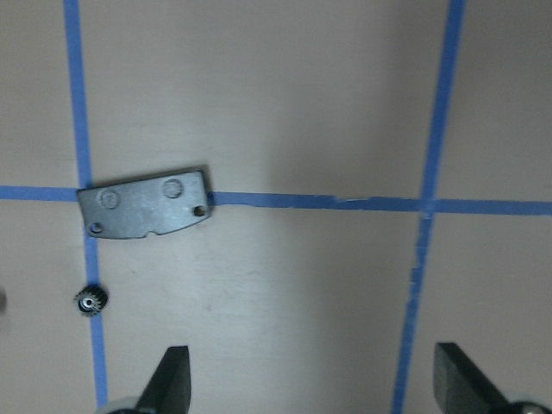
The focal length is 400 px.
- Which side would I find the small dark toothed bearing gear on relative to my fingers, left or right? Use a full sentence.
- Horizontally, the small dark toothed bearing gear is offset from the gripper to the left.
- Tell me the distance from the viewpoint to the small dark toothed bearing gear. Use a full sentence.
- Relative to the camera, the small dark toothed bearing gear sits at a depth of 29.7 cm.
